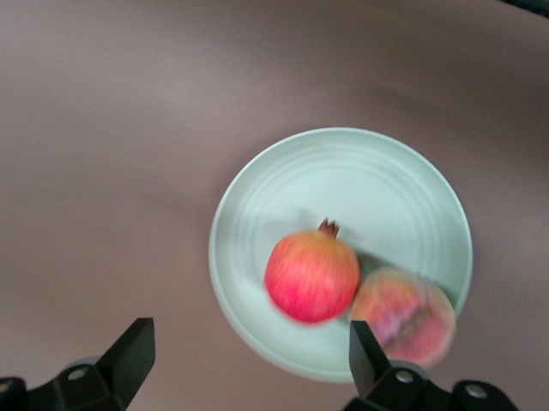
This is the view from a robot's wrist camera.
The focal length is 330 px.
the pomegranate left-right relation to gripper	Right
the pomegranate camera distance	25.5 cm
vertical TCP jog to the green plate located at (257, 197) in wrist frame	Up: 5.1 cm
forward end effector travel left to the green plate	15.2 cm
